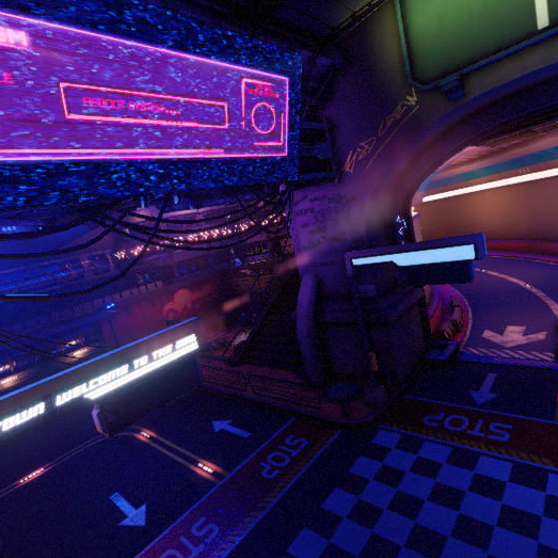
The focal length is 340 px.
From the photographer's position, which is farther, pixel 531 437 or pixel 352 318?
pixel 352 318

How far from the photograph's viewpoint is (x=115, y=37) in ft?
25.1

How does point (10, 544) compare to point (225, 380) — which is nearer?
point (10, 544)

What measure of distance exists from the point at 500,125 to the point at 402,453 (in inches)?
591

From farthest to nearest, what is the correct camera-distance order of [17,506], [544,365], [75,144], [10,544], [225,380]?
[225,380] → [544,365] → [17,506] → [10,544] → [75,144]

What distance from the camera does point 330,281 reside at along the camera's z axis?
1882 cm

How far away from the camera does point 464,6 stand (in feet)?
38.8

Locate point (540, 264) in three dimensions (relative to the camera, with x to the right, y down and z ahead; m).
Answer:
(24.96, -1.39, 34.36)

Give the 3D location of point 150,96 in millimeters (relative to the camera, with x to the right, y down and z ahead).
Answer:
(-3271, -4616, 8572)

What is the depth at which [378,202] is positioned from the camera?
16997mm

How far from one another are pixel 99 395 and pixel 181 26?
924 cm

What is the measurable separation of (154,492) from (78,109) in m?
13.9

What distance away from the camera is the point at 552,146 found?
3151 centimetres

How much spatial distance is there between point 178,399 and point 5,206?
17.6 meters

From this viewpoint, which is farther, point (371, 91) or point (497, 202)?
point (497, 202)

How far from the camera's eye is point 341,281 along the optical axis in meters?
18.3

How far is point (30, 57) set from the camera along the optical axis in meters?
6.54

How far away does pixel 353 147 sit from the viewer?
16.1 m

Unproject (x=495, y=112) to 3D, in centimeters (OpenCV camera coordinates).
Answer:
(878, -678, 1463)

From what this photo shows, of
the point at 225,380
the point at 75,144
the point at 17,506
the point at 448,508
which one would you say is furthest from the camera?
the point at 225,380

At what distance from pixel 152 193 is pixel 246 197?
6.75m

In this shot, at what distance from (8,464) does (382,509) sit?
2003cm

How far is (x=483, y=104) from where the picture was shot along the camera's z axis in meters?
14.1
